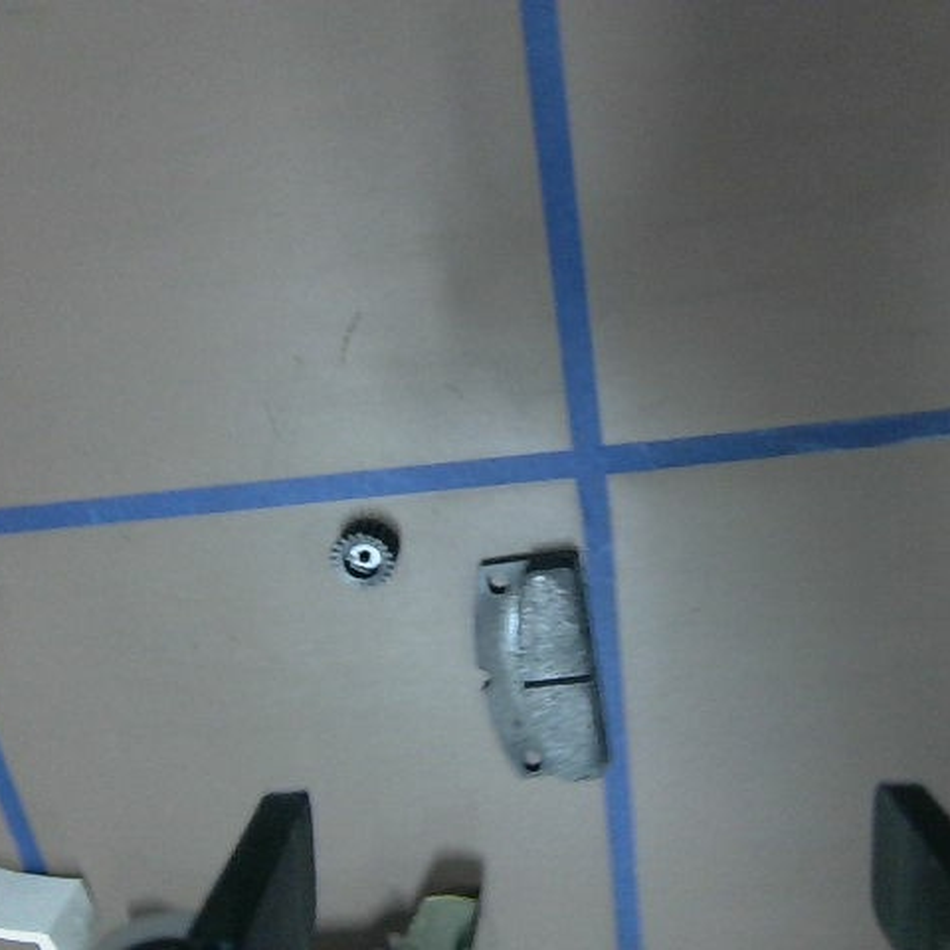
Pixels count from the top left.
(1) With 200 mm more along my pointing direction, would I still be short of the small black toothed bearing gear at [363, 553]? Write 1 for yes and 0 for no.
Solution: 0
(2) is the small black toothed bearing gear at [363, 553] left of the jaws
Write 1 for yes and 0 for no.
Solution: 1
